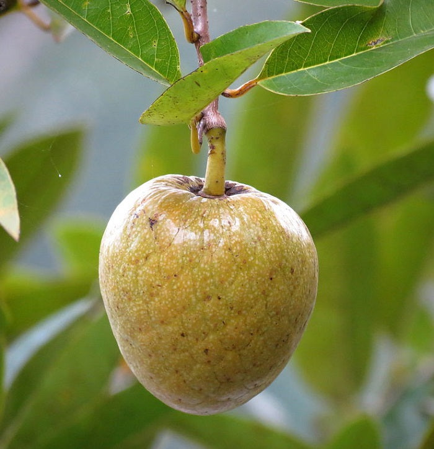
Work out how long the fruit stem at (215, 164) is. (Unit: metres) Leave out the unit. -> 0.028
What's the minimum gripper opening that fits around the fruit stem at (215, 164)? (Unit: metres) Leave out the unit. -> 0.008
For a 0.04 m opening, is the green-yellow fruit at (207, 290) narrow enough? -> no
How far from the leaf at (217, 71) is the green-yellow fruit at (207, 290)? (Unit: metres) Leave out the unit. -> 0.082
